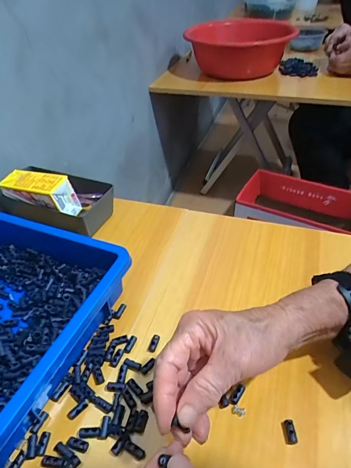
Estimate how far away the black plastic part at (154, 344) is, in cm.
36.6
